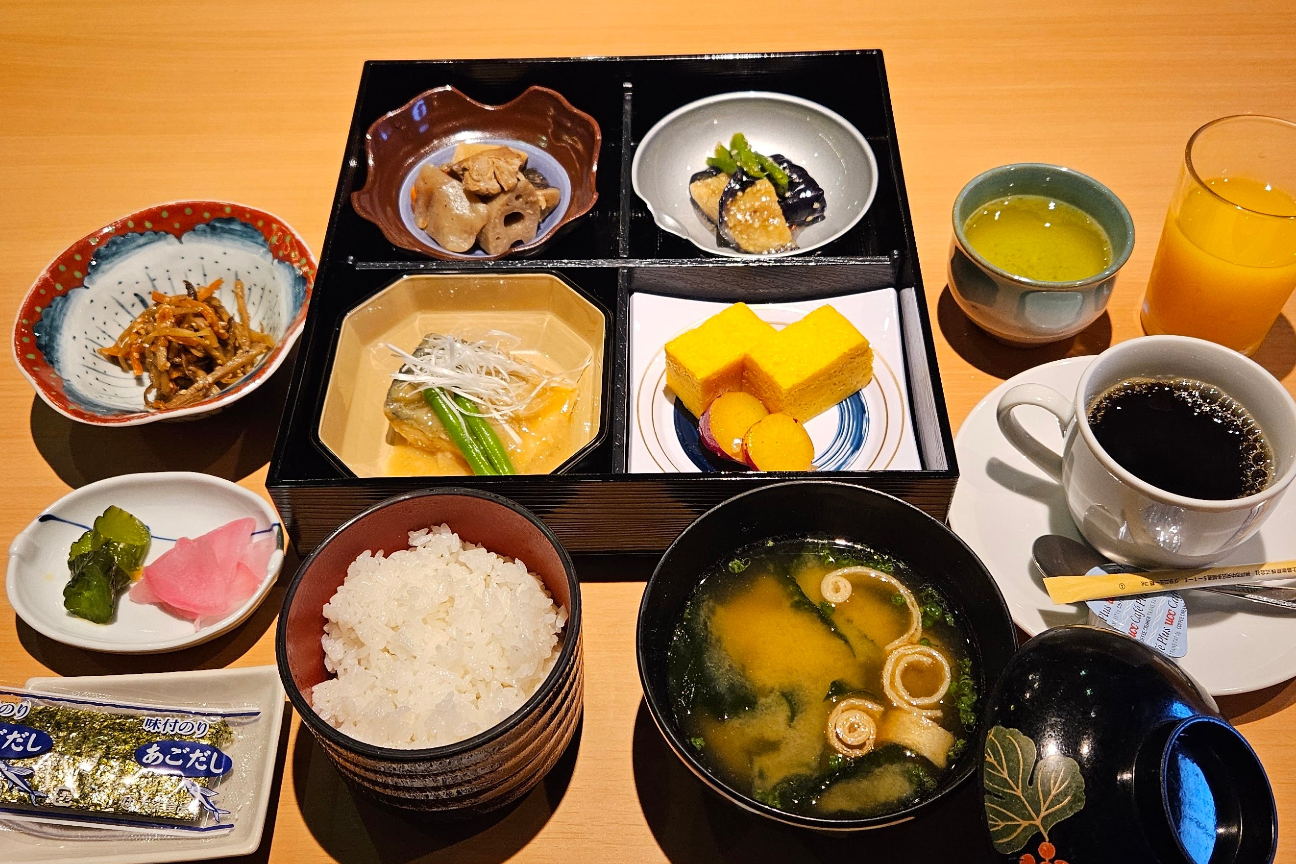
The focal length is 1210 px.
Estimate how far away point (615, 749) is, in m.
0.382
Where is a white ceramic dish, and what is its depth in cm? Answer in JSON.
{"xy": [129, 845], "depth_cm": 35.0}
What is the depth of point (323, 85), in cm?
58.9
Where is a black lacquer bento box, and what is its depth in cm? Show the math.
Pixel: (609, 283)
Edge pixels: (296, 376), (905, 213)
Span in pixels = √((905 - 296)² + (376 - 213)²) = 630 px
Physical span ≈ 24.2 cm
Depth = focal length × physical span / span in pixels = 1210 × 24.2 / 630 = 46.5 cm
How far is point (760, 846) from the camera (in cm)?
35.8
